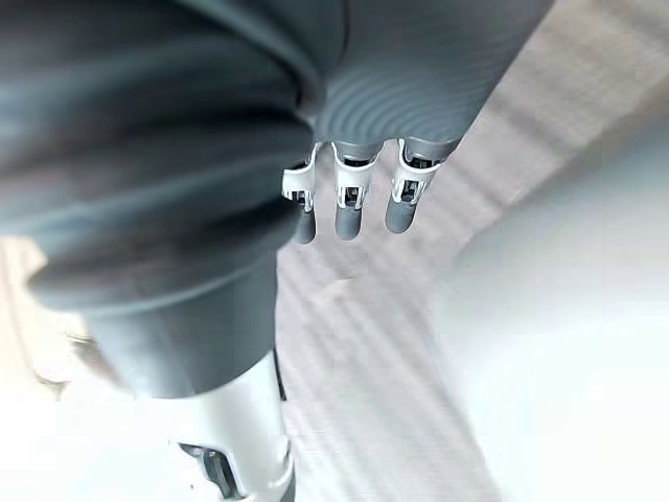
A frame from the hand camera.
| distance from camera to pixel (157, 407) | 61 millimetres |
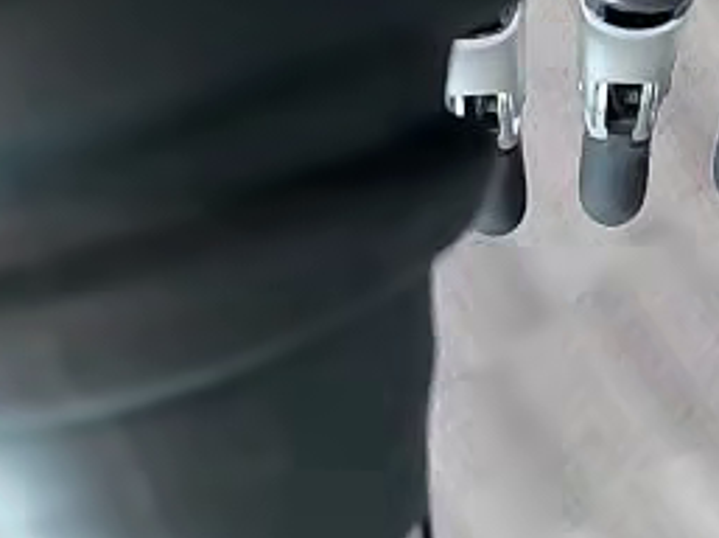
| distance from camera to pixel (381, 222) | 62 millimetres |
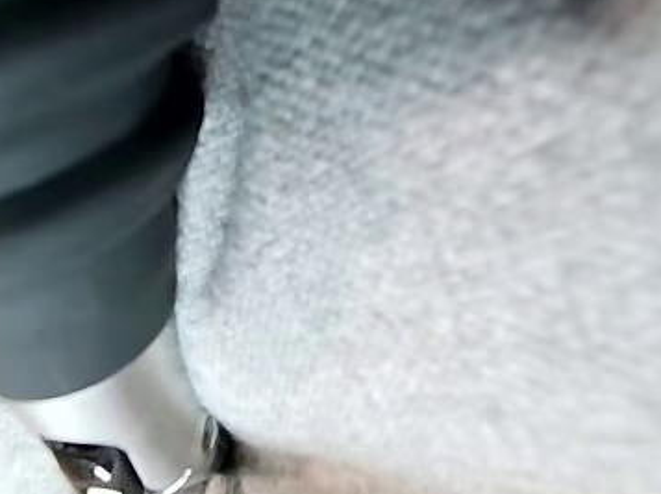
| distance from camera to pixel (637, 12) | 59 millimetres |
